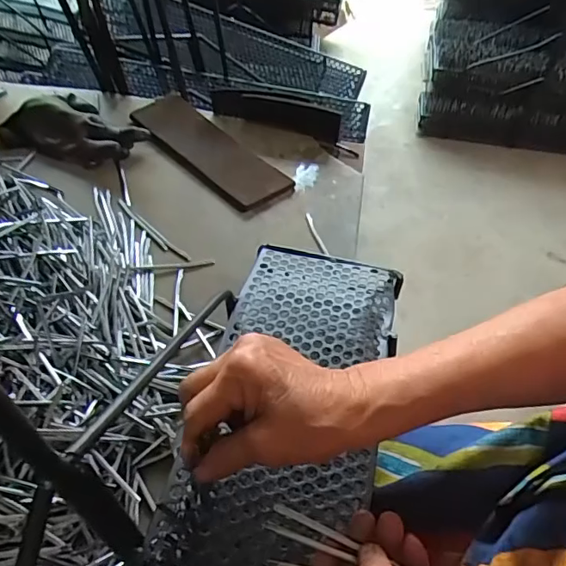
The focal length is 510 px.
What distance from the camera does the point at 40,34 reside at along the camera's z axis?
4.849ft

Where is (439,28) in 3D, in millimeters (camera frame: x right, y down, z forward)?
(501, -811, 1636)

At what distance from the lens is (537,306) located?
13.15 inches

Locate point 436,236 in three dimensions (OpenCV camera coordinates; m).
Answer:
(0.413, -0.124, 1.378)

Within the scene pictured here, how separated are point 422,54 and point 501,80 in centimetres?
56.0

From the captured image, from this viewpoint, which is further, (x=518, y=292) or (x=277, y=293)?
(x=518, y=292)

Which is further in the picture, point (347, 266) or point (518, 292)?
point (518, 292)

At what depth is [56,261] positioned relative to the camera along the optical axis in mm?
551

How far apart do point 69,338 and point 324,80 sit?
0.80m

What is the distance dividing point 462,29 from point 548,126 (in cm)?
40.7

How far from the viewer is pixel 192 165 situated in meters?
0.68

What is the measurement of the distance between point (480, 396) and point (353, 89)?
857mm

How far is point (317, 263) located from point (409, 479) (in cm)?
21.4

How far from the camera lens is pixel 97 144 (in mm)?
669

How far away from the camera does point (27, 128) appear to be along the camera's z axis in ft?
2.30

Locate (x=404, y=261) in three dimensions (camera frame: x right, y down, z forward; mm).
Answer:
(302, -54, 1271)

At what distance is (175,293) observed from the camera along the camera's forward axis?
564 millimetres

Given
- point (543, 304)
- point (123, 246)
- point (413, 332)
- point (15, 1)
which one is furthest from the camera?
point (15, 1)

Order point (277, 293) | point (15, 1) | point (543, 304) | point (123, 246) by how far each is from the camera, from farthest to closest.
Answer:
point (15, 1) → point (123, 246) → point (277, 293) → point (543, 304)

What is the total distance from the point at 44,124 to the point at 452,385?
0.64 m

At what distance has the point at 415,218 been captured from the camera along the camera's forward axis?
1.41 m

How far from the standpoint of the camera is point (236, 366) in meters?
0.29

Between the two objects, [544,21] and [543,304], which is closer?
[543,304]
